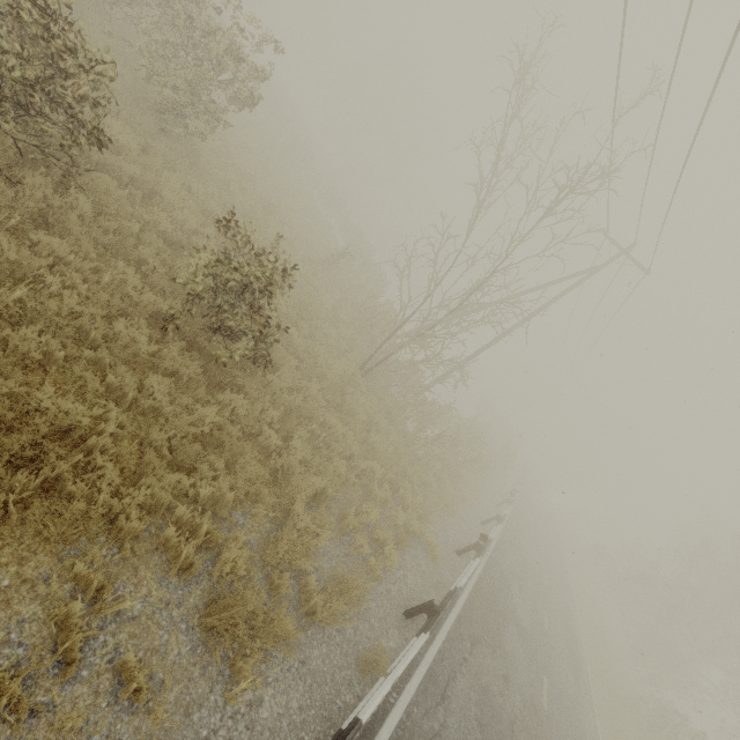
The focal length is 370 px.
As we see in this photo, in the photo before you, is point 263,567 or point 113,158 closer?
point 263,567

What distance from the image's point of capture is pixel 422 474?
12547 millimetres

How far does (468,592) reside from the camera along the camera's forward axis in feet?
35.9

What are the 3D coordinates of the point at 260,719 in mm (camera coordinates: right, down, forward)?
(-1277, 4088, 4324)

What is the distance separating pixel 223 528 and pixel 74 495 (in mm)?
1965

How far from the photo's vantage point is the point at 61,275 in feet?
17.8

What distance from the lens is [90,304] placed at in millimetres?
5301

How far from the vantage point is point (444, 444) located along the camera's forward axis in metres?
14.8

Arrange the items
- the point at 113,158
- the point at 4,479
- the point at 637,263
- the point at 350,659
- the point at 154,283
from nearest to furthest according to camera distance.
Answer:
1. the point at 4,479
2. the point at 350,659
3. the point at 154,283
4. the point at 113,158
5. the point at 637,263

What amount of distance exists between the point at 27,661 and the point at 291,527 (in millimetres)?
3471

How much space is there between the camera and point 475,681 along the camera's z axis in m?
8.35

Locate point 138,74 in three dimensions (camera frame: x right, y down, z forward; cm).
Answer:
(-729, -929, 1164)

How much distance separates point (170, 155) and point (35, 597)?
408 inches

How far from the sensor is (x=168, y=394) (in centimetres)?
600

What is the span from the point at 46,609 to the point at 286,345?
7494mm

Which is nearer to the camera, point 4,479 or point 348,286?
point 4,479

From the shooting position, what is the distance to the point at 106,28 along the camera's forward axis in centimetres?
1173

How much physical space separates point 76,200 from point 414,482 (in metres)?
11.1

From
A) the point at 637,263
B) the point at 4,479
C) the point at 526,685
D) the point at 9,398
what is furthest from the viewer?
the point at 637,263

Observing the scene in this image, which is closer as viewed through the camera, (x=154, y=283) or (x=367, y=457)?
(x=154, y=283)
